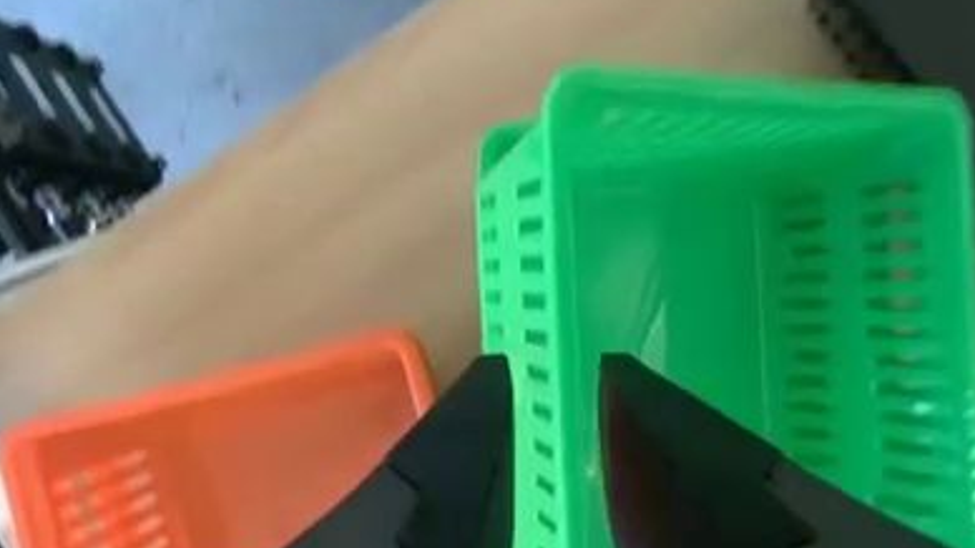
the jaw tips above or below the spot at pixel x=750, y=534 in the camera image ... above
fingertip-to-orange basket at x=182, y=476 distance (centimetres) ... 19
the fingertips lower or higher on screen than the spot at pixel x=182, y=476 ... higher
